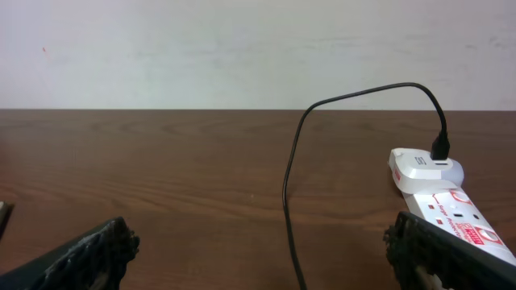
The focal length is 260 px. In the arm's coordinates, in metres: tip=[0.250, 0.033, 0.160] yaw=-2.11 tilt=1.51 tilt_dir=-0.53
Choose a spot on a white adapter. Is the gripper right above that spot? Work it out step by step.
White adapter: pixel (429, 178)
Going straight down, the gripper lands: below the image
Gap right in the image ~ 0.187 m
Gap up in the image ~ 0.177 m
Image right, in the arm's axes = (cos(yaw), sin(yaw)) = (cos(-2.11), sin(-2.11)) = (-0.513, -0.858)
Image up, in the arm's axes = (-sin(yaw), cos(yaw)) = (0.858, -0.513)
Move = gap right * image right + gap up * image up = 0.187 * (-0.513, -0.858) + 0.177 * (0.858, -0.513) = (0.056, -0.251) m
Target = tip + move = (0.250, 0.033) + (0.056, -0.251) = (0.306, -0.218) m
Distance to move = sqrt(0.056**2 + (-0.251)**2) = 0.257 m
Lined up (within 0.02 m)? 0.257 >= 0.02, so no
